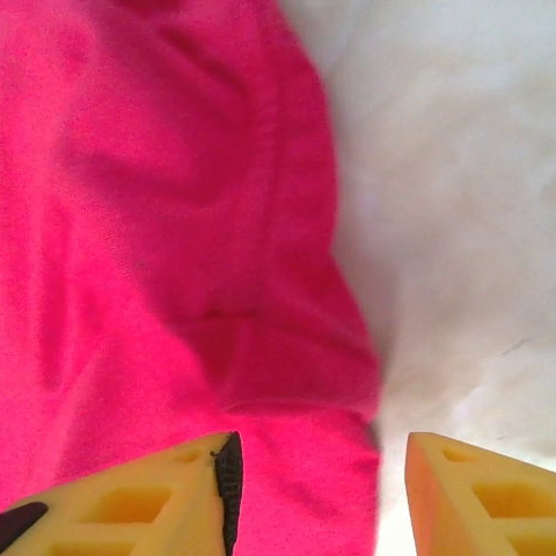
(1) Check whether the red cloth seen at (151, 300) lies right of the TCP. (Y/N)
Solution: N
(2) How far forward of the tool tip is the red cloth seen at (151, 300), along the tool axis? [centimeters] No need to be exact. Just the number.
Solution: 5
